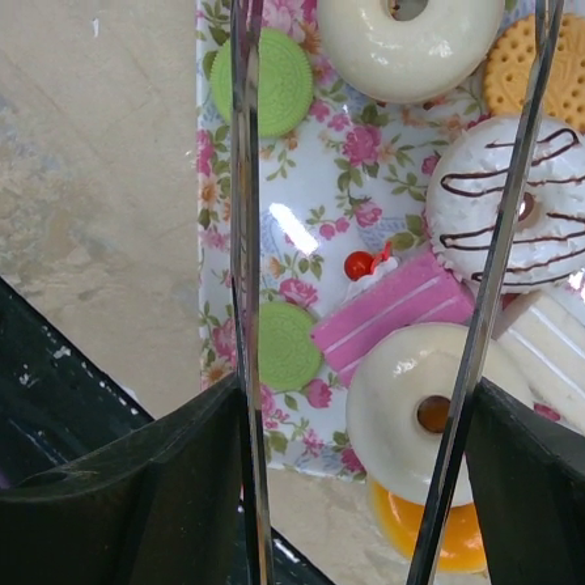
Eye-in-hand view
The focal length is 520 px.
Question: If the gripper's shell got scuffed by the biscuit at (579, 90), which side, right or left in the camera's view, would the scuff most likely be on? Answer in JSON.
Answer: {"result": "right"}

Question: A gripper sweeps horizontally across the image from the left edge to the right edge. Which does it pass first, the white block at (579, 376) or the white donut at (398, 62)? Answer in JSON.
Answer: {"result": "the white donut"}

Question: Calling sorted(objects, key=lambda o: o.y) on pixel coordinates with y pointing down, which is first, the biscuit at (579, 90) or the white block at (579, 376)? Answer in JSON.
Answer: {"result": "the biscuit"}

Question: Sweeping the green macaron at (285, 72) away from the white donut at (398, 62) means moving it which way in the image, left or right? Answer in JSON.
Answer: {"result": "left"}

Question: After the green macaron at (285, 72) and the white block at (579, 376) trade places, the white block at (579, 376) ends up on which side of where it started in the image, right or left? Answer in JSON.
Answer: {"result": "left"}

